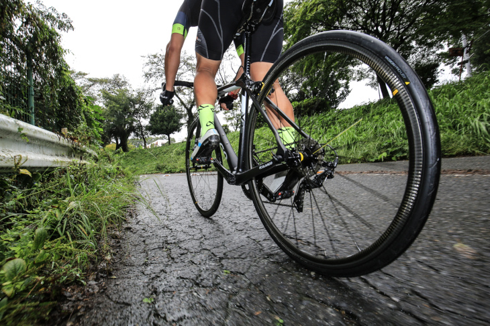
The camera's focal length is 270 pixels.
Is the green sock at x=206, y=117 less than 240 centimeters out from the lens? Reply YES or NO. YES.
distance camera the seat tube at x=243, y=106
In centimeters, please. 110.8 centimeters.
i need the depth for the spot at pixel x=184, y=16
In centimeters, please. The camera is 145.5 centimeters from the spot at pixel x=184, y=16.
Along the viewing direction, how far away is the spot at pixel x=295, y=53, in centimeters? Roughly 83.8 centimeters from the viewpoint.
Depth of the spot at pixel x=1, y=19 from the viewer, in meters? The spot at pixel x=1, y=19 sits about 1.563 meters away.
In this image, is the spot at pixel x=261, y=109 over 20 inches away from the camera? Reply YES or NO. YES.
